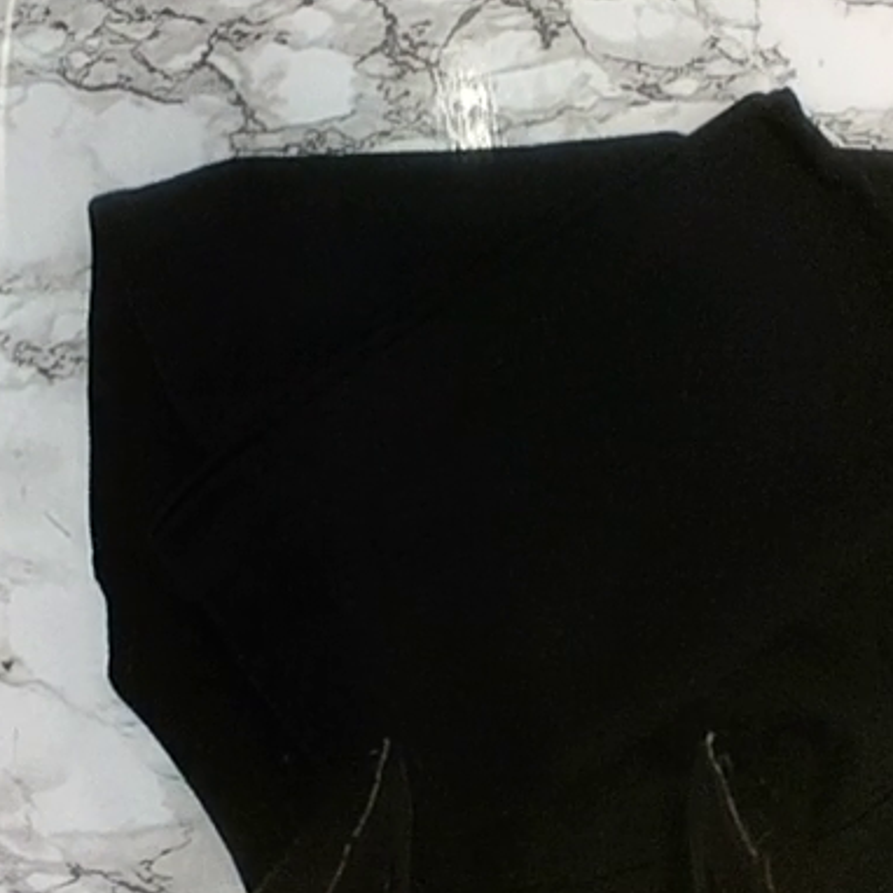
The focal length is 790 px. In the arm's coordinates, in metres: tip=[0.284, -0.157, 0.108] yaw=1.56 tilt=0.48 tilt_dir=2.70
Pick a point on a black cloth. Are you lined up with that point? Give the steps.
Black cloth: pixel (536, 466)
Going straight down, the gripper lands at: (468, 599)
Gap right in the image ≈ 0.018 m
Gap up in the image ≈ 0.032 m
Image right, in the arm's axes = (cos(yaw), sin(yaw)) = (cos(1.56), sin(1.56)) = (0.011, 1.000)
Image up, in the arm's axes = (-sin(yaw), cos(yaw)) = (-1.000, 0.011)
Move = gap right · image right + gap up · image up = 0.018 · (0.011, 1.000) + 0.032 · (-1.000, 0.011) = (-0.032, 0.018) m
Goal = tip + move = (0.284, -0.157) + (-0.032, 0.018) = (0.252, -0.139) m
Distance to move = √((-0.032)² + 0.018²) = 0.037 m
Lined up (within 0.02 m)? 0.037 ≥ 0.02, so no
